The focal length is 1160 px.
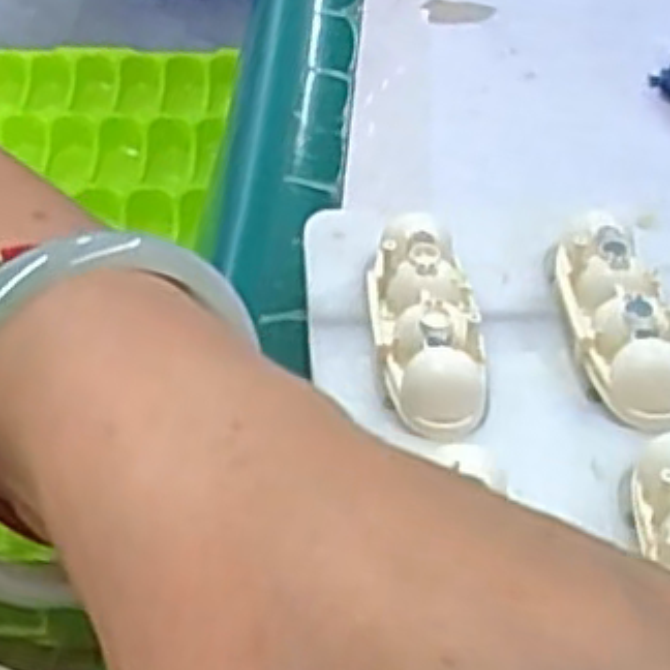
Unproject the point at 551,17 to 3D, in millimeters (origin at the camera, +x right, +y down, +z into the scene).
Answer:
(82, -121, 429)

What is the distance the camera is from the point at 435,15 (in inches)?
16.97

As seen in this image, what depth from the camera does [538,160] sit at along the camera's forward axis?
379 mm

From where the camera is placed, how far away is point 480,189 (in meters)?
0.379

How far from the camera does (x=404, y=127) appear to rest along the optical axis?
14.96 inches

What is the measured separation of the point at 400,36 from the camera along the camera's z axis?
42.1 cm

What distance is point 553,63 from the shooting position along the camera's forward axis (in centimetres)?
40.5

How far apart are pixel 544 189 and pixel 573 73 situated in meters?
0.053

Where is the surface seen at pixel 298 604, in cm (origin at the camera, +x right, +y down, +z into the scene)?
(-0.3, 2.5, 11.5)

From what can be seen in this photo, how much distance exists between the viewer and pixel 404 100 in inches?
15.23

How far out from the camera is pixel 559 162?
0.379 metres

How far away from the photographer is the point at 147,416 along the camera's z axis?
0.456 feet

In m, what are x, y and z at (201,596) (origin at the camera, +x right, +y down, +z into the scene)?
(-0.013, 0.025, 0.119)
